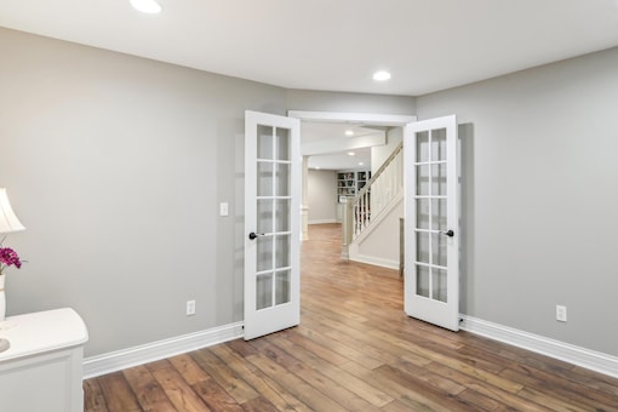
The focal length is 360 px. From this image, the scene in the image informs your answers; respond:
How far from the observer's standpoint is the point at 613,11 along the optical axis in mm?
2019

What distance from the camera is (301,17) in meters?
2.21

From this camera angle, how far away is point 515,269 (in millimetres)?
3131

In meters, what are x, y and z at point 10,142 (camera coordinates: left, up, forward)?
(1.95, 0.42, 2.49)

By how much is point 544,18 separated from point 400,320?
2.96m

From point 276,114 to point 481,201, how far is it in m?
2.19

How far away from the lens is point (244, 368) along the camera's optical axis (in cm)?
283

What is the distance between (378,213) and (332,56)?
4.24 m

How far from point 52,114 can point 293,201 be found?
2.03 metres

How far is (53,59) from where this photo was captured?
261cm

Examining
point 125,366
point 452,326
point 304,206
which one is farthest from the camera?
point 304,206

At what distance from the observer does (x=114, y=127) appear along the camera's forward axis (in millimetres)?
2824

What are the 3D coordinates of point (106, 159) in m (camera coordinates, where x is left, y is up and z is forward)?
(1.51, 0.35, 2.80)

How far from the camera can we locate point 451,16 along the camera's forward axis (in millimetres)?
2134

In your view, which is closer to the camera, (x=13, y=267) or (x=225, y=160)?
(x=13, y=267)

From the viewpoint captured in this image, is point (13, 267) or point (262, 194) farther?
point (262, 194)

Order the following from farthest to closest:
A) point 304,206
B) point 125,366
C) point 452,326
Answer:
point 304,206
point 452,326
point 125,366

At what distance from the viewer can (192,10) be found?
2.16m

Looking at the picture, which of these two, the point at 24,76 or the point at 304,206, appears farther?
the point at 304,206

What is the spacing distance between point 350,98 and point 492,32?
1691 mm

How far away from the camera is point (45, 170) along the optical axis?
8.51 feet

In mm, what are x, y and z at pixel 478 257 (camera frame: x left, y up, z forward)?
(-1656, -503, 3407)

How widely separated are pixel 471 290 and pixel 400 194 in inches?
116
